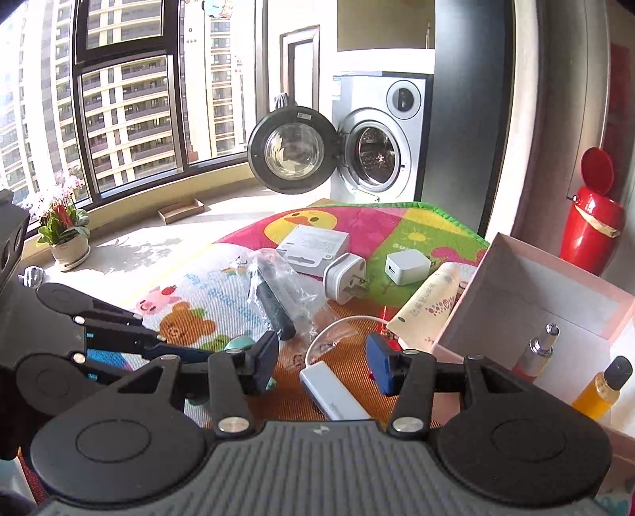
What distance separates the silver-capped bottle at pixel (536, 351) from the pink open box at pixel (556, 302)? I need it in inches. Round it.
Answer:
Taking depth into account, the silver-capped bottle at pixel (536, 351) and the pink open box at pixel (556, 302) are 6 in apart.
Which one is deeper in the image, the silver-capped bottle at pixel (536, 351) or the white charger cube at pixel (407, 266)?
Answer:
When the white charger cube at pixel (407, 266) and the silver-capped bottle at pixel (536, 351) are compared by camera distance, the farther is the white charger cube.
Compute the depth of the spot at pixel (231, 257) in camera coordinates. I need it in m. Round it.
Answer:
In camera coordinates, the spot at pixel (231, 257) has a depth of 0.35 m.
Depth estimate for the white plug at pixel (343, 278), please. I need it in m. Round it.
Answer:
Measured from the camera, the white plug at pixel (343, 278) is 0.27 m away.
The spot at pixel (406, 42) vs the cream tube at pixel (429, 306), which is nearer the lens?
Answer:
In the depth comparison of the spot at pixel (406, 42) and the cream tube at pixel (429, 306), the closer one is the cream tube at pixel (429, 306).
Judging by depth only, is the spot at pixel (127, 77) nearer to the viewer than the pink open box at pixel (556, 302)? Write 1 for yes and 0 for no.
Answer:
0
